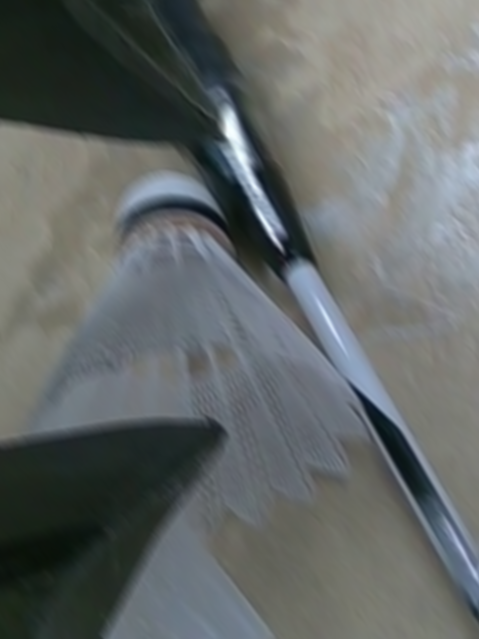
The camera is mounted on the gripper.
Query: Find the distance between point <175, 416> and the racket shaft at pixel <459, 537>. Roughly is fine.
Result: The distance is about 58 mm.
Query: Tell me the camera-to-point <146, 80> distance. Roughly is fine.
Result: It's 103 mm away.
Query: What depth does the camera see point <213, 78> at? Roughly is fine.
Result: Looks like 195 mm.
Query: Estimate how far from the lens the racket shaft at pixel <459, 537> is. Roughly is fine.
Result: I'd say 146 mm.
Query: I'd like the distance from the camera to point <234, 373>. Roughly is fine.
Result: The camera is 161 mm from point <234, 373>.
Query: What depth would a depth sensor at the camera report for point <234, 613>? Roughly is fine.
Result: Close to 146 mm.
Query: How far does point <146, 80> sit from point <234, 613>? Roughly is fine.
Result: It comes to 94 mm.
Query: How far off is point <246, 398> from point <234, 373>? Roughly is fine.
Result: The distance is about 6 mm.
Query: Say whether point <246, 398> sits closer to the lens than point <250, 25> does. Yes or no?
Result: Yes.
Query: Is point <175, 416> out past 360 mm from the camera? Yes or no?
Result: No.
